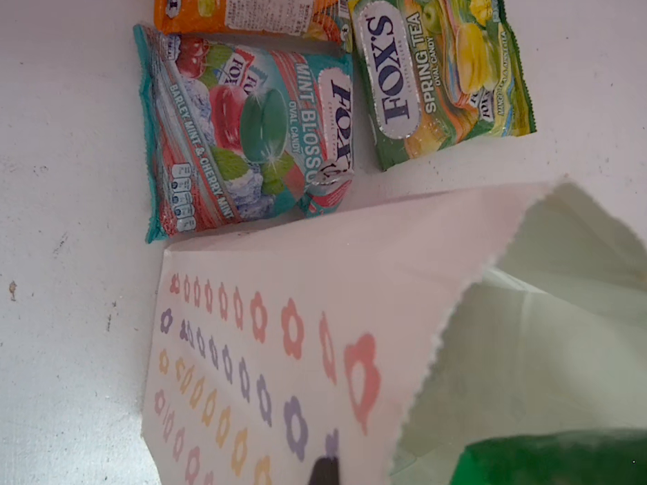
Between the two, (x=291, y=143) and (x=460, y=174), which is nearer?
(x=291, y=143)

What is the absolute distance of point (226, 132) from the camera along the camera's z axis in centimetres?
29.4

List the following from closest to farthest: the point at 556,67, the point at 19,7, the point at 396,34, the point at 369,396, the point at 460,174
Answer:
the point at 369,396
the point at 19,7
the point at 396,34
the point at 460,174
the point at 556,67

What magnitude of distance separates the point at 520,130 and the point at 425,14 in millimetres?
125

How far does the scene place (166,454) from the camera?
0.669ft

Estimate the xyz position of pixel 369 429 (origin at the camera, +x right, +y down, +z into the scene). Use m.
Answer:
(0.008, 0.029, 0.077)

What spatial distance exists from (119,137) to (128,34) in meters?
0.064

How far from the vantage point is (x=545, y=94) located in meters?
0.441

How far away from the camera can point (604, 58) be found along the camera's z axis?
472 mm

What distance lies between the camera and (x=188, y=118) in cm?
28.8

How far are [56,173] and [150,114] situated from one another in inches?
2.61

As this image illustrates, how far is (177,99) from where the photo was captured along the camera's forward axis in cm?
28.9

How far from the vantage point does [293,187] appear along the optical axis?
11.68 inches

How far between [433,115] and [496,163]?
3.81 inches

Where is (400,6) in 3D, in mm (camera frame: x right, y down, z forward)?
(60, -171, 352)

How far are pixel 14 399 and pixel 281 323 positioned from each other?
9.89 inches

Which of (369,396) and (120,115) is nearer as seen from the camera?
(369,396)

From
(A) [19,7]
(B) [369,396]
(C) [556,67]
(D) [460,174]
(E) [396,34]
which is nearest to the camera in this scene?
(B) [369,396]

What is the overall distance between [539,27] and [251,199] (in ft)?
1.108

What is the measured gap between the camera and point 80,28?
0.291 metres

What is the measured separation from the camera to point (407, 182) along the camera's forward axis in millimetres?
387

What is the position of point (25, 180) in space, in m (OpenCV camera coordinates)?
(-0.180, -0.036, 0.282)

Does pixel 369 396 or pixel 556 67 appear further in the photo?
pixel 556 67
